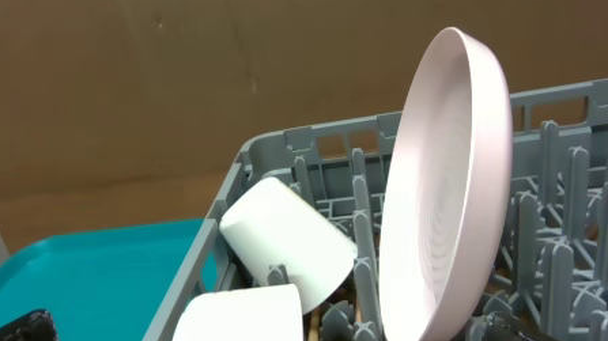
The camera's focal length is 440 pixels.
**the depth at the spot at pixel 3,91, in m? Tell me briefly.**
The spot at pixel 3,91 is at a depth of 0.653 m.

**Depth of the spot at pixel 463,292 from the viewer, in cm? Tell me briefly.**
The camera is separated from the spot at pixel 463,292 by 18.8 cm.

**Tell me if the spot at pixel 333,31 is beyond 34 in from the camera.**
no

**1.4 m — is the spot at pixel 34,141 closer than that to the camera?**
yes

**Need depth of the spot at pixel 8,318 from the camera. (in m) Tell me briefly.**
Looking through the camera, the spot at pixel 8,318 is about 0.424 m away.

